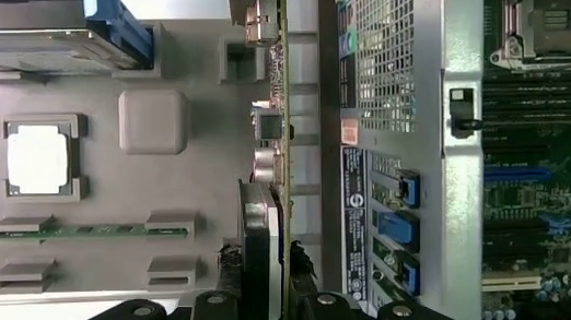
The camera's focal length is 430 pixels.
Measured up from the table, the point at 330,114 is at 0.0cm.
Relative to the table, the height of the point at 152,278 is 1.9cm.
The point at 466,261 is 15.4cm above the table.
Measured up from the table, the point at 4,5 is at 15.2cm.
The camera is 32.8cm above the table.
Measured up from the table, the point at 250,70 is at 2.6cm.
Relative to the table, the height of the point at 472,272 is 15.4cm.
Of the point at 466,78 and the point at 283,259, the point at 283,259 is higher.
